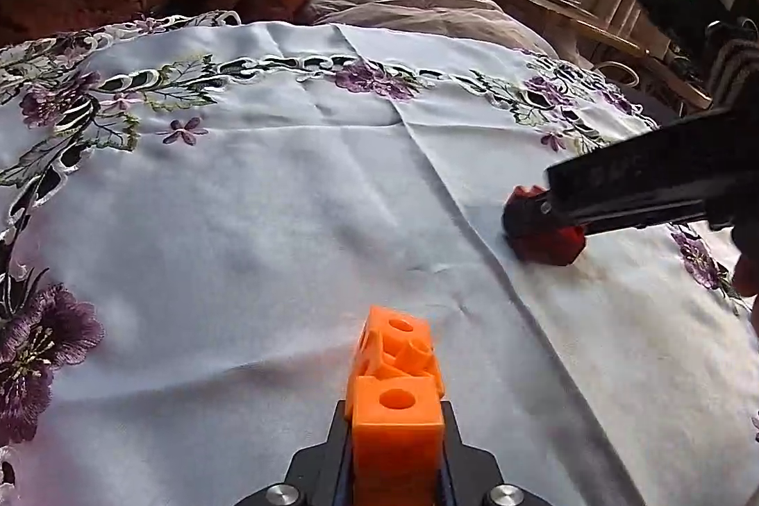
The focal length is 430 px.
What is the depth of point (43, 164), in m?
0.157
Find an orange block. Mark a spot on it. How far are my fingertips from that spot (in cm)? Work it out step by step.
Where the fingertips would meet: at (391, 411), depth ≈ 13.1 cm
Orange block: at (396, 415), depth ≈ 9.1 cm
Forward = object depth - fingertip depth = 9.1 - 13.1 = -4.0 cm
Right of the fingertips ≈ 0.1 cm
Down from the fingertips ≈ -1.0 cm
Total distance = √(forward² + right² + down²) = √((-4.0)² + 0.1² + (-1.0)²) = 4.1 cm
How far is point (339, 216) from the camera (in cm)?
18.4
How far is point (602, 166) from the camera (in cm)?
11.8
